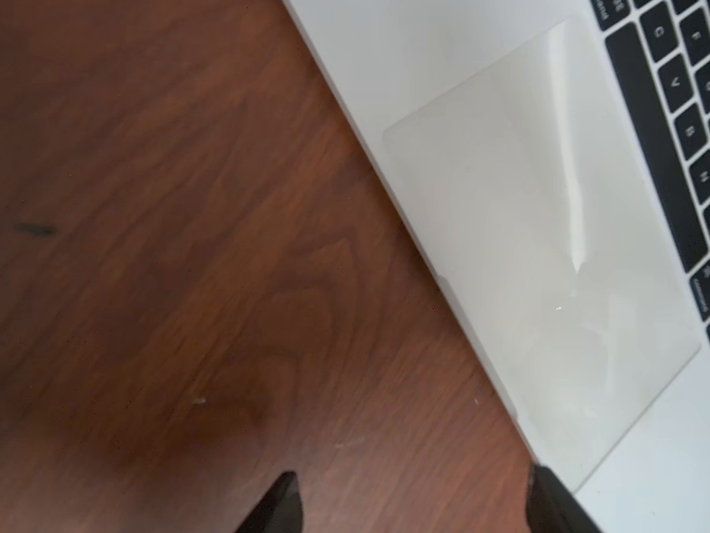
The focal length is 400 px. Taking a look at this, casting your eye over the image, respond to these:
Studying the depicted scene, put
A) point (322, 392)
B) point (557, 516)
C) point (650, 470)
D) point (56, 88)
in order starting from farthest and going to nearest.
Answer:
point (650, 470) → point (322, 392) → point (56, 88) → point (557, 516)

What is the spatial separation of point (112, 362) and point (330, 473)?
0.216 feet

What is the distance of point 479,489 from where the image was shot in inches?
5.47

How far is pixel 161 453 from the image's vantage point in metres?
0.115

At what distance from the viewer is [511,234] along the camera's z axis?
12.7cm

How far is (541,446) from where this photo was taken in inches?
5.41

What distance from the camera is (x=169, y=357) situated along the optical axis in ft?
0.370

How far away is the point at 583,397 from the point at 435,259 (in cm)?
8.1

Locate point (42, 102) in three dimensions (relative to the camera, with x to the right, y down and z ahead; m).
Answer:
(-0.069, -0.035, 0.101)

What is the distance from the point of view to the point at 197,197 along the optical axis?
0.110 meters

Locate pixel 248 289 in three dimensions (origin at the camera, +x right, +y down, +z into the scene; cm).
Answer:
(-2.8, 0.6, 11.5)

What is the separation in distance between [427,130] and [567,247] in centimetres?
6.5

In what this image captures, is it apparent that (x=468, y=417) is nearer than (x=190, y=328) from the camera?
No

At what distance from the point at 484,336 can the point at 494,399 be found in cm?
2.5

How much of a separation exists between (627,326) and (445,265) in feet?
0.276

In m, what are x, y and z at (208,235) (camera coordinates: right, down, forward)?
(-0.037, -0.008, 0.112)

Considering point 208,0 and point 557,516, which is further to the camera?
point 208,0

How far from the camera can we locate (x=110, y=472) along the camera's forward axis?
0.370ft

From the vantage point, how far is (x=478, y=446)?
13.7 centimetres

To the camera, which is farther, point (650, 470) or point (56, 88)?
point (650, 470)

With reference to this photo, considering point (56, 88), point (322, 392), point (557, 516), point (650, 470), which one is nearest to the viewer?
point (557, 516)

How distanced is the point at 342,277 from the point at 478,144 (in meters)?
0.058

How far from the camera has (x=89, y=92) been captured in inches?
4.05
